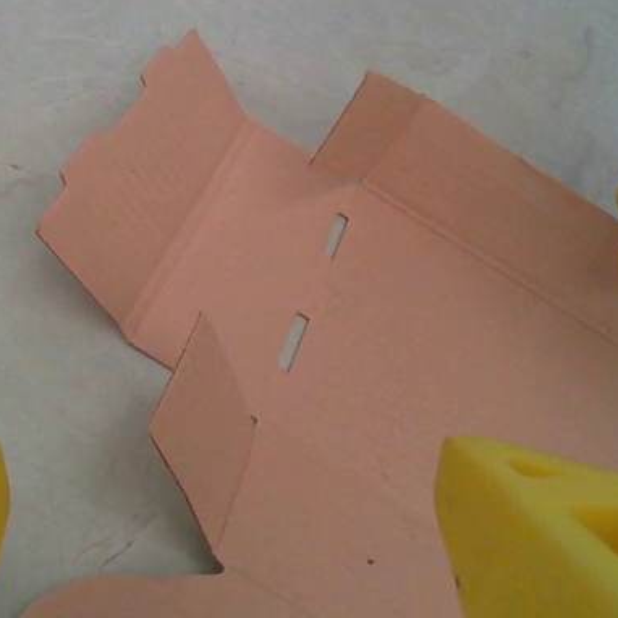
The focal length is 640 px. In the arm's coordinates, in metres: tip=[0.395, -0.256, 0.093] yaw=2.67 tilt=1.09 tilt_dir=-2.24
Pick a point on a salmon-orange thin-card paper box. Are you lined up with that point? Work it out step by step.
Salmon-orange thin-card paper box: pixel (380, 295)
Going straight down, the gripper lands at: (111, 543)
Error right in the image ≈ 0.083 m
Error up in the image ≈ 0.078 m
Image right, in the arm's axes = (cos(yaw), sin(yaw)) = (cos(2.67), sin(2.67)) = (-0.891, 0.454)
Image up, in the arm's axes = (-sin(yaw), cos(yaw)) = (-0.454, -0.891)
Move = error right · image right + error up · image up = 0.083 · (-0.891, 0.454) + 0.078 · (-0.454, -0.891) = (-0.109, -0.032) m
New position = tip + move = (0.395, -0.256) + (-0.109, -0.032) = (0.286, -0.288) m
Length of the move = √((-0.109)² + (-0.032)²) = 0.114 m
Lined up (within 0.02 m)? 0.114 ≥ 0.02, so no
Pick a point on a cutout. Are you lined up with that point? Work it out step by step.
Cutout: pixel (298, 327)
Going straight down, the gripper lands at: (111, 543)
Error right in the image ≈ 0.052 m
Error up in the image ≈ 0.063 m
Image right, in the arm's axes = (cos(yaw), sin(yaw)) = (cos(2.67), sin(2.67)) = (-0.891, 0.454)
Image up, in the arm's axes = (-sin(yaw), cos(yaw)) = (-0.454, -0.891)
Move = error right · image right + error up · image up = 0.052 · (-0.891, 0.454) + 0.063 · (-0.454, -0.891) = (-0.075, -0.033) m
New position = tip + move = (0.395, -0.256) + (-0.075, -0.033) = (0.320, -0.289) m
Length of the move = √((-0.075)² + (-0.033)²) = 0.082 m
Lined up (within 0.02 m)? 0.082 ≥ 0.02, so no
